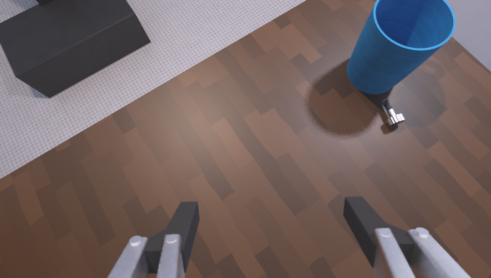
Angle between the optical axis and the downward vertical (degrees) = 18
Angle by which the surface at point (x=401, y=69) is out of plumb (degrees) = 3
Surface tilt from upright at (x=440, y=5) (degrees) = 1
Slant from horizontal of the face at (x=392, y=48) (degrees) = 89
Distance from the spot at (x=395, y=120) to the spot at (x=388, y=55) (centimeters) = 8
